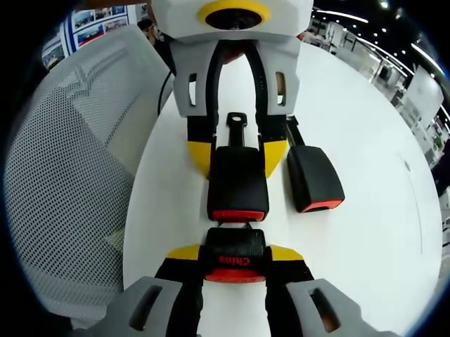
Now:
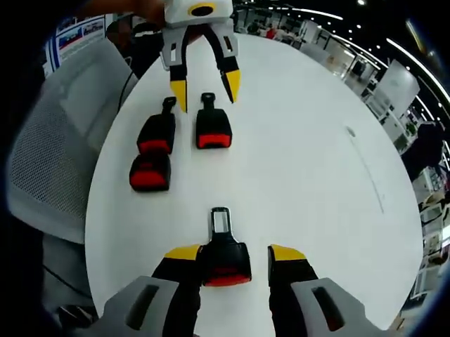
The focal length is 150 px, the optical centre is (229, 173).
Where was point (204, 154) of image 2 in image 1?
[303, 219]
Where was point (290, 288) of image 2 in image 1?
on the gripper
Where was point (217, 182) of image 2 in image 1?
[318, 259]
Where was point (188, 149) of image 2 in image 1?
[281, 212]
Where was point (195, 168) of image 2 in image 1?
[294, 243]
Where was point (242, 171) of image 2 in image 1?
[341, 240]
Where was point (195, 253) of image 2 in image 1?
on the gripper
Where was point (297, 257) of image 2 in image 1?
on the gripper
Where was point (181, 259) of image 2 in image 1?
on the gripper
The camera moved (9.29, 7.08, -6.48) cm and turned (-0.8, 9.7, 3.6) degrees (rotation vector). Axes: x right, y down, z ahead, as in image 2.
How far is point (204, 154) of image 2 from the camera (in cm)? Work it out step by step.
Same point in image 1: (303, 219)
Lens distortion: too large to triangulate
Estimated depth ~ 21.6 cm
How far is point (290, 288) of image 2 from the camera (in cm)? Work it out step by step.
Same point in image 1: it moves with the camera, so can't triangulate
Estimated depth ~ 5.2 cm
